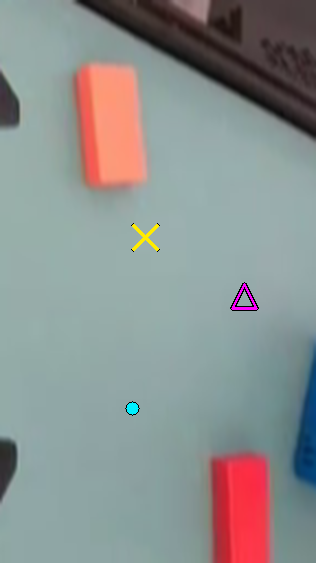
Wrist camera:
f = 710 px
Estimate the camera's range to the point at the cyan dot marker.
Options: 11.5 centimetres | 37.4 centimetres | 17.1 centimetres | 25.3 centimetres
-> 37.4 centimetres
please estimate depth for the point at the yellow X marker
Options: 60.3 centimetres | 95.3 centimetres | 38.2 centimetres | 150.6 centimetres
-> 38.2 centimetres
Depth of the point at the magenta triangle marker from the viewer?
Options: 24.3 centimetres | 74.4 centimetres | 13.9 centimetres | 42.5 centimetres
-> 42.5 centimetres
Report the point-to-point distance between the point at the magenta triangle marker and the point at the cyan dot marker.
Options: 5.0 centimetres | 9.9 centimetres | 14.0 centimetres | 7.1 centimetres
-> 9.9 centimetres
